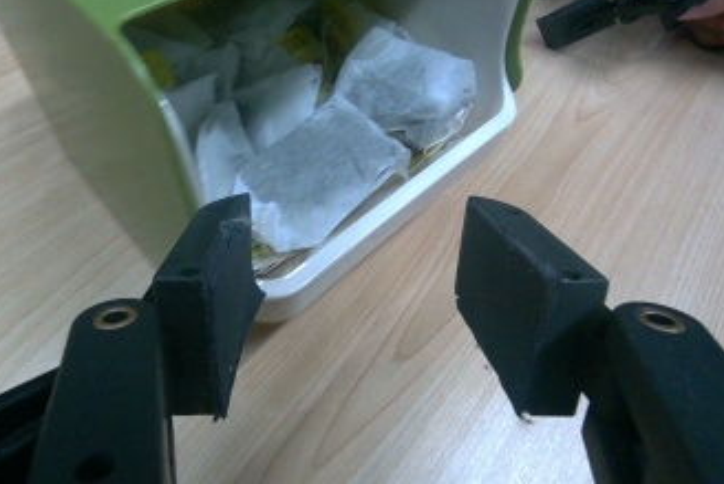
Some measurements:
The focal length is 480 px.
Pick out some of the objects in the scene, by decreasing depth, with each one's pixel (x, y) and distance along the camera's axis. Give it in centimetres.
white tea bag: [272, 107], 18.2 cm
white tea bag: [409, 87], 18.1 cm
white tea bag: [190, 102], 16.4 cm
white tea bag: [301, 186], 15.7 cm
white tea bag: [221, 146], 15.0 cm

